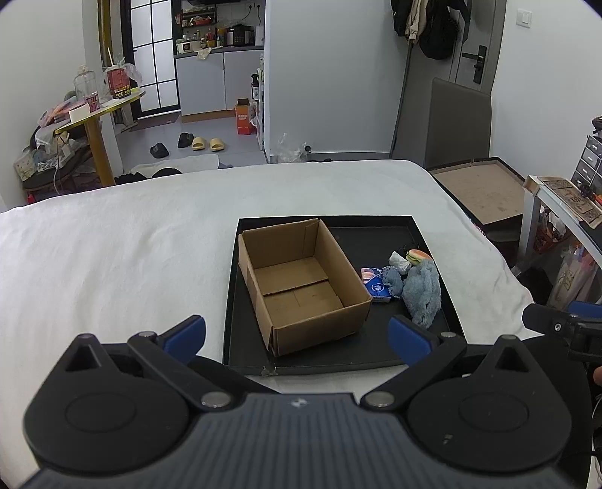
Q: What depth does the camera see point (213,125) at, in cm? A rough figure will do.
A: Roughly 208 cm.
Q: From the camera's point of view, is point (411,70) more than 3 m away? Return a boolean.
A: False
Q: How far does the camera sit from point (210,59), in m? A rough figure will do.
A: Roughly 1.84 m.
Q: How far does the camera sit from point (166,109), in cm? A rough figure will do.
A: Roughly 237 cm.
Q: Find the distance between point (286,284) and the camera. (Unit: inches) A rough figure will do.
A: Roughly 18 in.
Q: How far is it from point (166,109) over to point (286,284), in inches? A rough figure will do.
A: Roughly 109 in.
